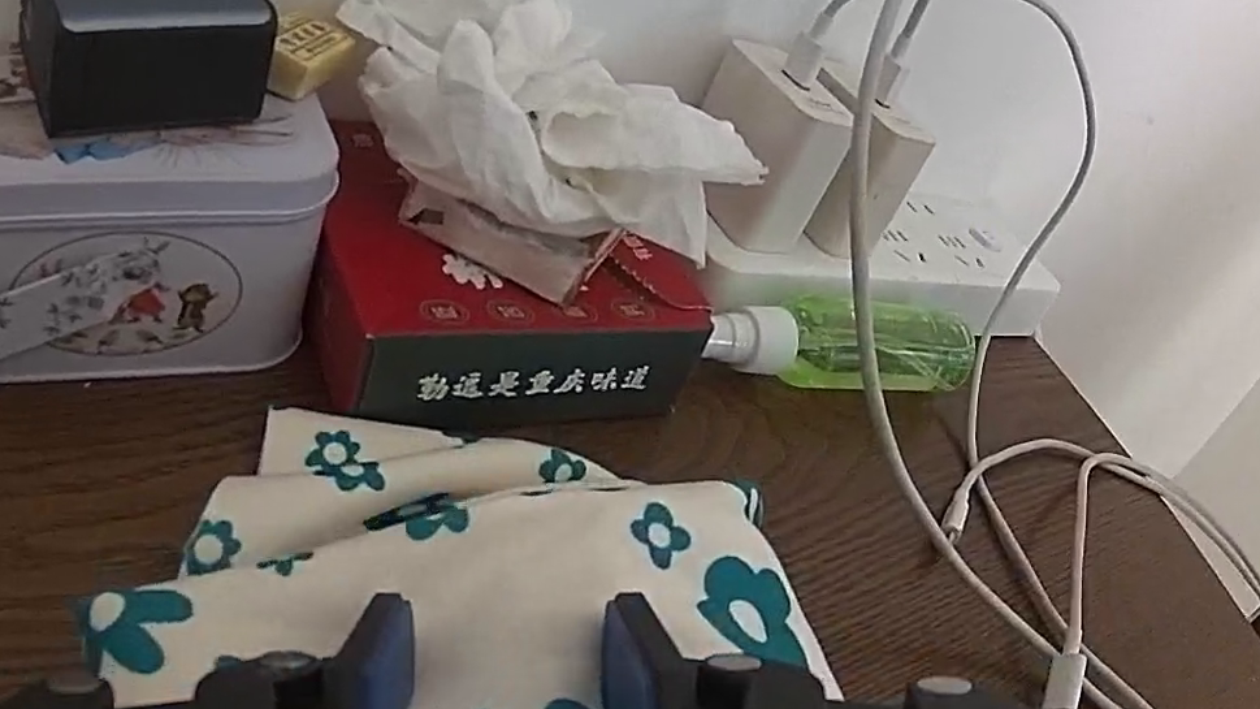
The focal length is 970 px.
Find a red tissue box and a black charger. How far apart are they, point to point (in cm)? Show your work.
Red tissue box: pixel (511, 340), depth ≈ 24.9 cm
Black charger: pixel (147, 47), depth ≈ 19.7 cm
Difference in the image plane ≈ 10.3 cm
Depth difference = 24.9 - 19.7 = 5.2 cm
Total distance = sqrt(difference in the image plane^2 + depth difference^2) = sqrt(10.3^2 + 5.2^2) = 11.5 cm
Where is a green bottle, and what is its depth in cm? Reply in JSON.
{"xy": [875, 346], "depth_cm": 31.7}
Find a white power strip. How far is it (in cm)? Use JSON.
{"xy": [966, 262], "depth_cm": 38.4}
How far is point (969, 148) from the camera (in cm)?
40.8
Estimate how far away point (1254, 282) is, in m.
0.667
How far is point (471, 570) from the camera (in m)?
0.163
